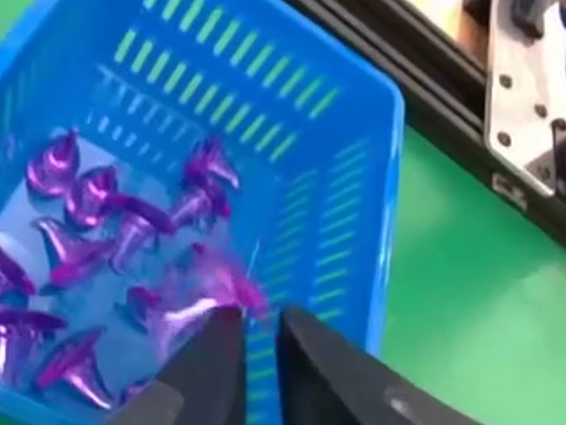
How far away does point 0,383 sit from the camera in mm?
129

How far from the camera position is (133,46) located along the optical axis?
19.2cm

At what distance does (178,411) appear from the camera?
0.064m

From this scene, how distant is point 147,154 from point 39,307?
0.069 meters

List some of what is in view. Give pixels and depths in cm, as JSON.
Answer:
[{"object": "purple trinket", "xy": [207, 286], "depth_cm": 17.9}]

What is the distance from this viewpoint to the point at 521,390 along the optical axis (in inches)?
10.24

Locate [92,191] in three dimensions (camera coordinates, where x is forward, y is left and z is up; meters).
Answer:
(0.172, 0.059, 0.007)

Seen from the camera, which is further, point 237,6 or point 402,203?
point 402,203

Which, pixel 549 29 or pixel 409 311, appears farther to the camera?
pixel 549 29

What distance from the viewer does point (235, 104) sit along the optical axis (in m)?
0.206

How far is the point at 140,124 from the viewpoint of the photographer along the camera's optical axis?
0.643ft

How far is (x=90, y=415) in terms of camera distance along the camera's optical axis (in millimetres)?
138

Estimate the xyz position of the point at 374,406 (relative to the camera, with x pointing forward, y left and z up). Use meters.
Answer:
(0.068, -0.011, -0.023)

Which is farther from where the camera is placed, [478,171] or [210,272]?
[478,171]

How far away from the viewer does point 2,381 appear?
0.425 ft

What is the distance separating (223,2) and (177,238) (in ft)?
0.250

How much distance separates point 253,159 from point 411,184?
0.099 metres
